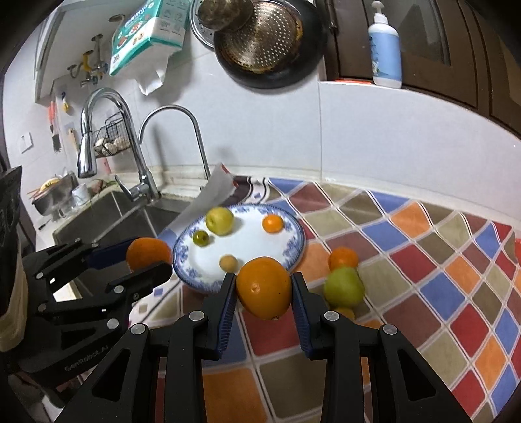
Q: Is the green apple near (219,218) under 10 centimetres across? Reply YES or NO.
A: YES
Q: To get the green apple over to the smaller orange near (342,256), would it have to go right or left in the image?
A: right
